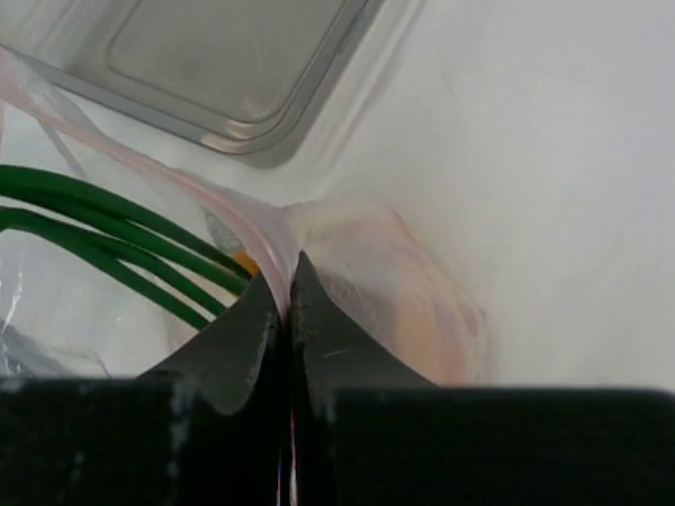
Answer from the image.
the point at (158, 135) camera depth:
0.51 meters.
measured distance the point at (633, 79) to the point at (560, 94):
0.05 meters.
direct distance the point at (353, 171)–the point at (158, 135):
0.17 meters.
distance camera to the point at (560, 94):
0.47 meters.
